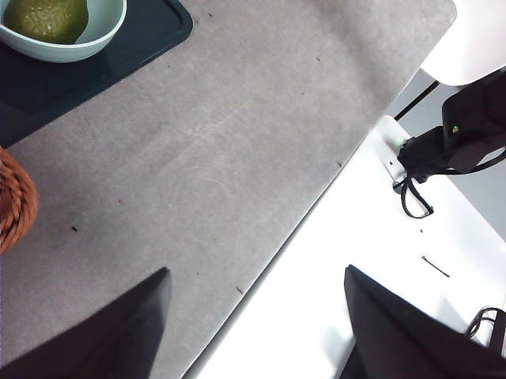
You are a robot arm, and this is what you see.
What's the distance to the wicker basket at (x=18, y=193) from the camera position? Reply in plain English. That's 9.3 inches.
What's the distance to the avocado from the camera position? Reply in plain English. That's 12.2 inches.
What's the distance to the bowl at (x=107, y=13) from the camera position? Reply in plain English. That's 13.6 inches.
Move the end effector until it points at the bowl — how far in each direction, sideways and vertical? Reply in plain English. Approximately 5.7 inches left and 4.3 inches up.
Where do I need to move, side to side and up and down, to be pointing at the avocado? Reply in plain English. Roughly 6.9 inches left and 3.9 inches up.
